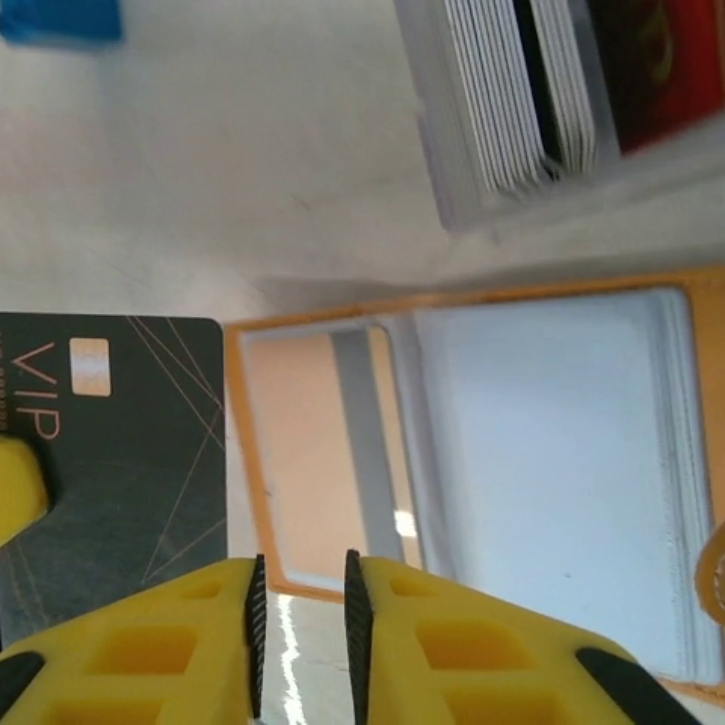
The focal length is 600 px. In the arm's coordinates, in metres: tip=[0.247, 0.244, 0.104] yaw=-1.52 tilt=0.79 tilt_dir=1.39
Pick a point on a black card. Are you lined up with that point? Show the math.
Black card: at (123, 438)
Going straight down, the gripper lands at: (549, 423)
Offset right in the picture ~ -0.044 m
Offset up in the picture ~ 0.014 m, after correcting for the viewing angle (in raw pixels, the point is below the landing spot)
Picture right, in the arm's axes = (cos(yaw), sin(yaw)) = (cos(-1.52), sin(-1.52)) = (0.051, -0.999)
Picture up, in the arm's axes = (-sin(yaw), cos(yaw)) = (0.999, 0.051)
Move = offset right * picture right + offset up * picture up = -0.044 * (0.051, -0.999) + 0.014 * (0.999, 0.051) = (0.012, 0.045) m
Goal = tip + move = (0.247, 0.244) + (0.012, 0.045) = (0.259, 0.289) m
Distance to move = sqrt(0.012**2 + 0.045**2) = 0.047 m
Lined up (within 0.02 m)? 0.047 >= 0.02, so no
